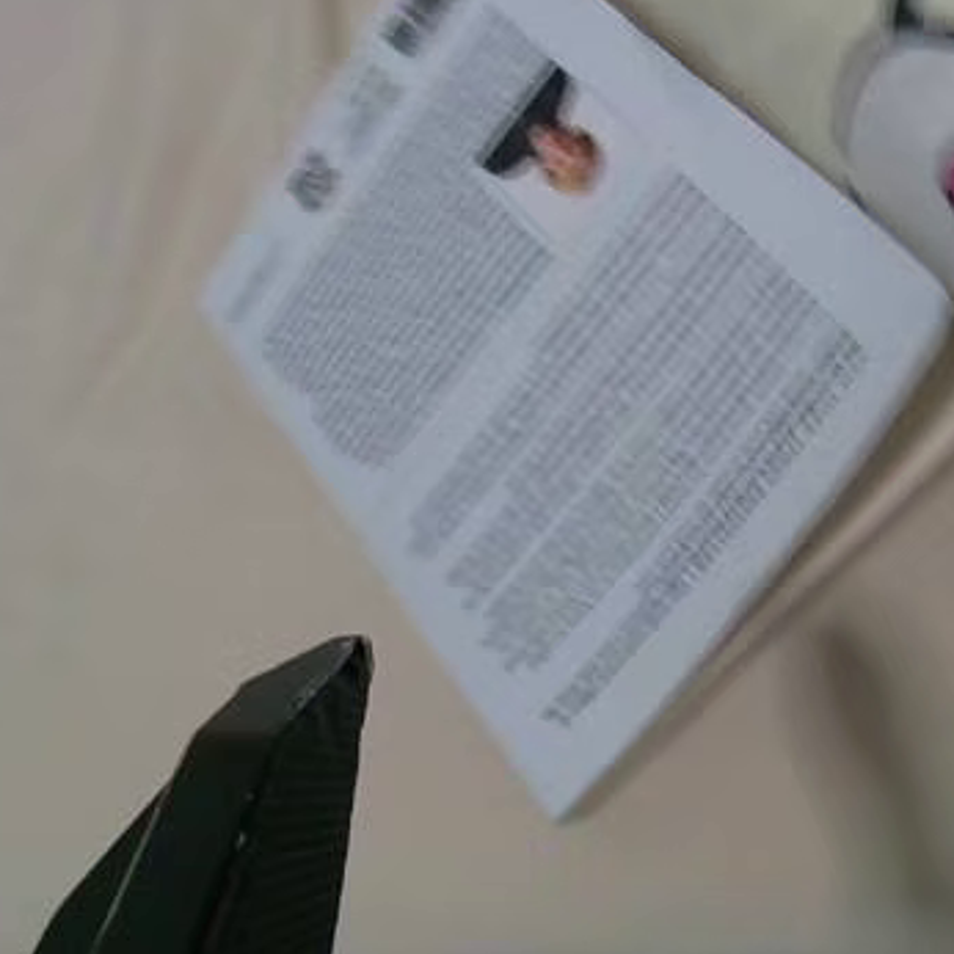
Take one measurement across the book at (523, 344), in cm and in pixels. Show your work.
True size ~ 12.5 cm
Opposite edges: (361, 535), (729, 102)
Size in pixels = sqrt((729 - 361)**2 + (535 - 102)**2) = 568 px
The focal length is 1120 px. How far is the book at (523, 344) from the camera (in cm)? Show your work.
Distance = focal length * true size / size in pixels = 1120 * 12.5 / 568 = 24.6 cm
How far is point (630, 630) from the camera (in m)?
0.22
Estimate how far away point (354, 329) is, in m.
0.27
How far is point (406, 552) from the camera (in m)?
0.25
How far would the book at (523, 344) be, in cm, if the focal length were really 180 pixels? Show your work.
Distance = focal length * true size / size in pixels = 180 * 12.5 / 568 = 4.0 cm
